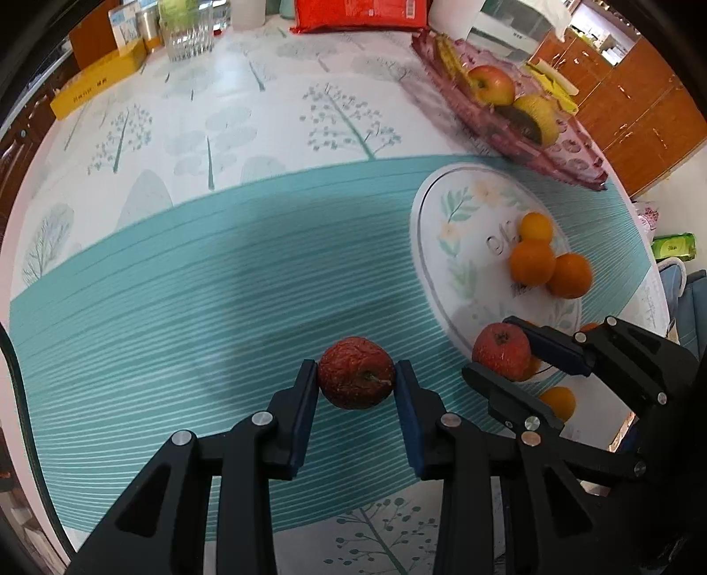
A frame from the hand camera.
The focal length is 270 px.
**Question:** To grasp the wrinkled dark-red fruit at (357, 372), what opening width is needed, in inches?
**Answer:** 1.3

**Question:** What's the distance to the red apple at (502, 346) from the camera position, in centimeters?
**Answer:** 11.7

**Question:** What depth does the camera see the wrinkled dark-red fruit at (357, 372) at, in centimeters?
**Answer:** 10.7

